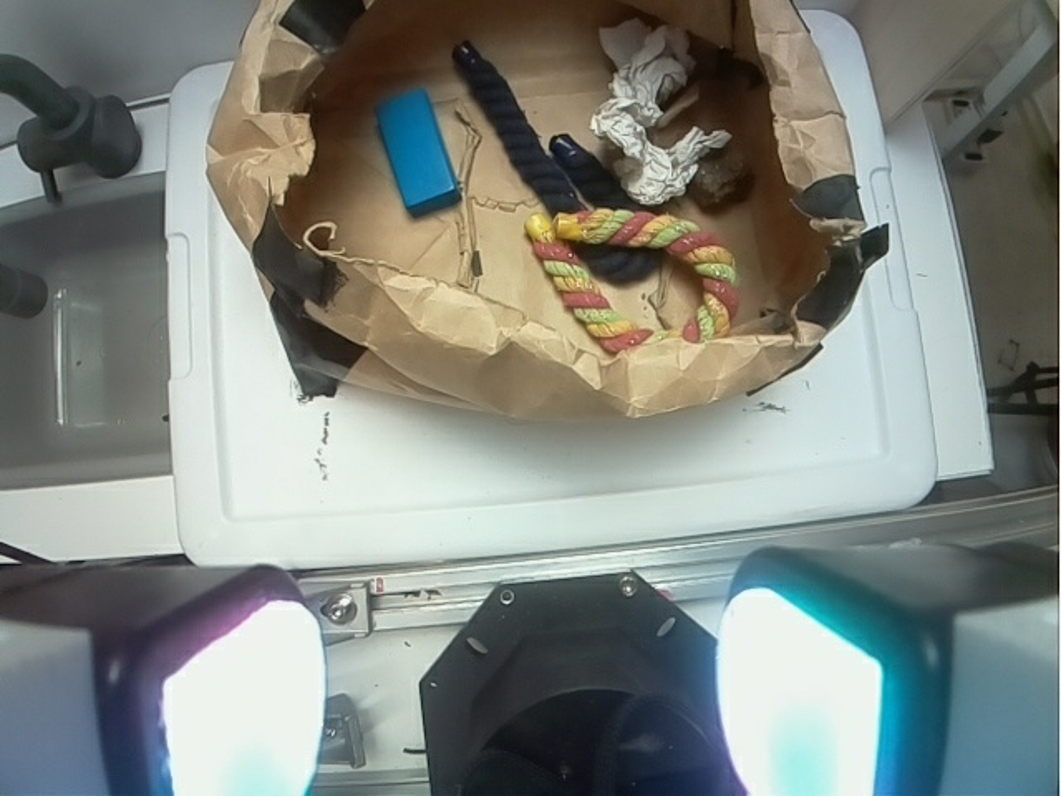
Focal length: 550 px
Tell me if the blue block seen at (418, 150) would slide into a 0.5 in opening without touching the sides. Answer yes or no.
no
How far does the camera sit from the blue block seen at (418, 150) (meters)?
About 0.293 m.
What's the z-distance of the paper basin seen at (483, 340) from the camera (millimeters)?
195 mm, roughly.
